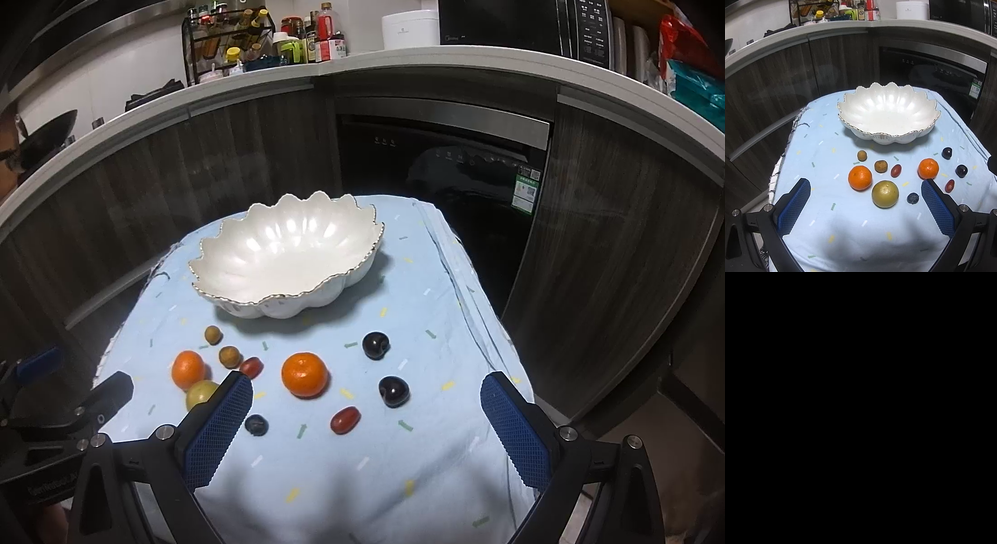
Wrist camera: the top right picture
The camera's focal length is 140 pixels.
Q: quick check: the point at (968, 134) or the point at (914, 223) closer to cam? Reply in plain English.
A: The point at (914, 223) is nearer.
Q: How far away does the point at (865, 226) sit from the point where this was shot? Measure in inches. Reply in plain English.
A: It's 7.6 inches away.
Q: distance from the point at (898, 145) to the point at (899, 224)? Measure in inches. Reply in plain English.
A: 7.6 inches
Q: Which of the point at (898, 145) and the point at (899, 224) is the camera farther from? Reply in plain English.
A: The point at (898, 145), I'd say.
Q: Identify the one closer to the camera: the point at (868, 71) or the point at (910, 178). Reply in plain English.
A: The point at (910, 178) is nearer.
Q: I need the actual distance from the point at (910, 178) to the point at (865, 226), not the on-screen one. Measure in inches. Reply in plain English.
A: roughly 5.3 inches
